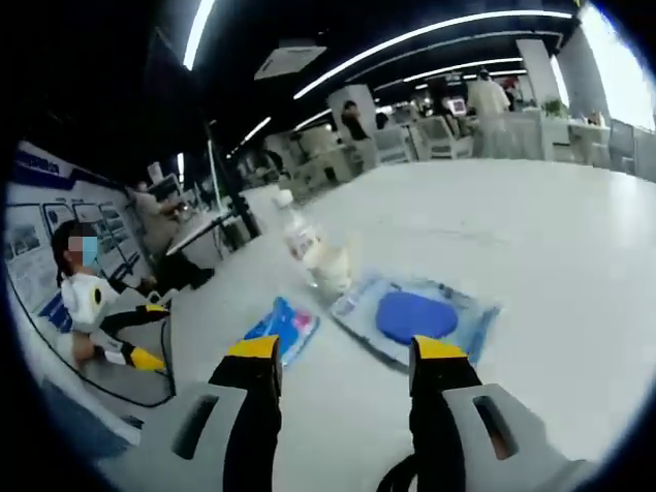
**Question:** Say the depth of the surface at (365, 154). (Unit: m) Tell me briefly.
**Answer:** Close to 3.50 meters.

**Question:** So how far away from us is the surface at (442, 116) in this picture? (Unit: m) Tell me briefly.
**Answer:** Depth: 1.98 meters.

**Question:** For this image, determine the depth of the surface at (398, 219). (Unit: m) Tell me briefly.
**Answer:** Roughly 0.51 meters from the viewpoint.

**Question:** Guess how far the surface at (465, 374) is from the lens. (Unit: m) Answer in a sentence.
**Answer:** Its depth is about 0.06 meters.

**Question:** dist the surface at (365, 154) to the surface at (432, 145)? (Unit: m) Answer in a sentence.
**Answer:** It's about 1.34 meters.

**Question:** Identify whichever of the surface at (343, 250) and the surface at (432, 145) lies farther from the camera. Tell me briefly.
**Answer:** The surface at (432, 145), by depth.

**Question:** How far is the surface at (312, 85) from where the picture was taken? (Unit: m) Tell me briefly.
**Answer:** Estimated at 4.04 meters.

